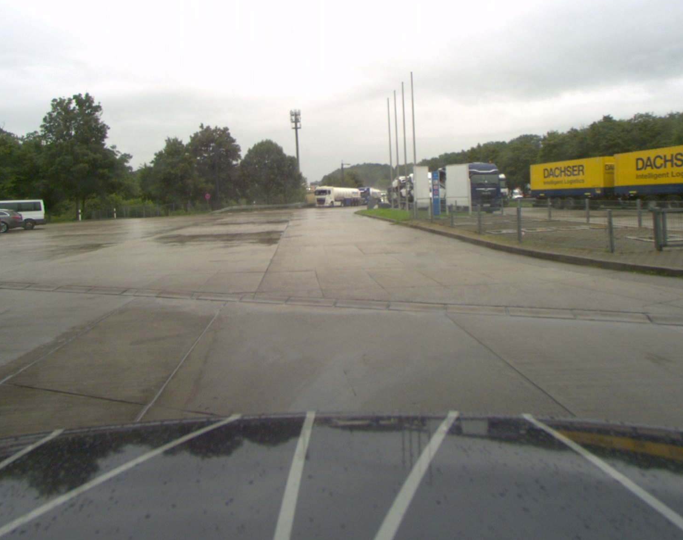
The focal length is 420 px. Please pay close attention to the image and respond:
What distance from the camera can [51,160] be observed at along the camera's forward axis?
37342mm

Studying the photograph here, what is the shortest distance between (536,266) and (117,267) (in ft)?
33.2

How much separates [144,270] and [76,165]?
37.5 m

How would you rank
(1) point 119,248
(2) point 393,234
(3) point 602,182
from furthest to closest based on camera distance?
(3) point 602,182 > (2) point 393,234 > (1) point 119,248

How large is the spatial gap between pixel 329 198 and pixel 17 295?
61355mm

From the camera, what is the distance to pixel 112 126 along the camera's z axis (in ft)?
139

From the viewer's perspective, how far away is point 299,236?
57.9 ft

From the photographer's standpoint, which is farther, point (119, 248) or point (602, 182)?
point (602, 182)

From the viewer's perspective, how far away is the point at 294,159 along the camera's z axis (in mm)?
65029

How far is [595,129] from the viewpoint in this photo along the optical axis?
5573 cm

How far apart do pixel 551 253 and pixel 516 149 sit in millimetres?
64343

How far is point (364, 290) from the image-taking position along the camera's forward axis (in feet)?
24.9

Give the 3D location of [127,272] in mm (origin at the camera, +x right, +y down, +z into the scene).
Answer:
(-5067, 69, 9697)

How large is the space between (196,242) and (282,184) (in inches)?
1897

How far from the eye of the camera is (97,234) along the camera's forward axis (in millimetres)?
21665

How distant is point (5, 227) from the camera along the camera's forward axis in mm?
23701

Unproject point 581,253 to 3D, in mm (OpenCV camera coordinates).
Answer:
(5469, -437, 10179)

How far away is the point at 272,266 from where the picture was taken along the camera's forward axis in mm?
10213

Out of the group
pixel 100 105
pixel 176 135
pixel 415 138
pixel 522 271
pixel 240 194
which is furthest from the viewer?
pixel 240 194

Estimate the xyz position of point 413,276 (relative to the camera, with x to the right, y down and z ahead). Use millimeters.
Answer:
(1437, 106, 8835)

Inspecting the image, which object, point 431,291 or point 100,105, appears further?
point 100,105

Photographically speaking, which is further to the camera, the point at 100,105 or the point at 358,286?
the point at 100,105

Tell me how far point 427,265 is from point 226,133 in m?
56.8
